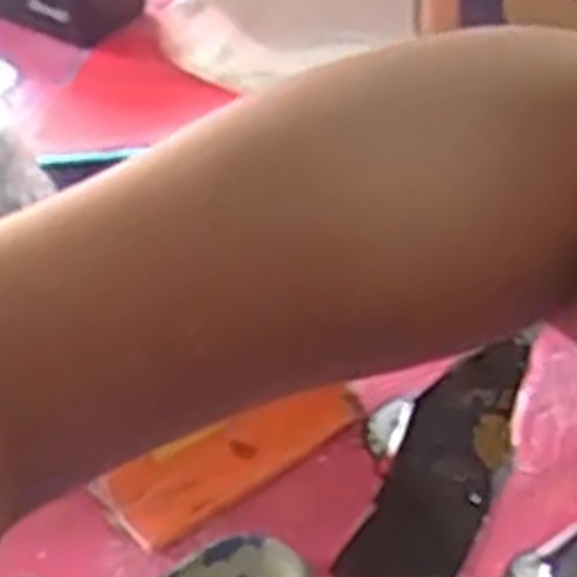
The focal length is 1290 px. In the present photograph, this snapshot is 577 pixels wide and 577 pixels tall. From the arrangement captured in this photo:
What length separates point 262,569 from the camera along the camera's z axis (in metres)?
0.653

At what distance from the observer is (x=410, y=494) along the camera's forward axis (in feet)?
2.290

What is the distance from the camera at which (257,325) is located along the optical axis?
28.3cm

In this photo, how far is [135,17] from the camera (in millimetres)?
1126

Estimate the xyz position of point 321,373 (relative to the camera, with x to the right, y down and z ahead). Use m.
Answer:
(0.008, 0.019, 0.294)

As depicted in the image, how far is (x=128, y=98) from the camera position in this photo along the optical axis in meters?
1.055

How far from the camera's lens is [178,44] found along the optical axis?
3.489 ft

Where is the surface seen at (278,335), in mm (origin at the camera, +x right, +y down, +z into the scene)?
(-2, 10, 286)

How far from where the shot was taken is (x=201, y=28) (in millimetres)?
1042

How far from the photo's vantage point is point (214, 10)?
106.0 centimetres

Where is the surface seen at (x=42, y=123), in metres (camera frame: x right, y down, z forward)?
(-0.195, -0.129, 1.046)

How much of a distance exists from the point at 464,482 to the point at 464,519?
0.068 ft

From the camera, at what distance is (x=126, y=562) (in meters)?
0.678
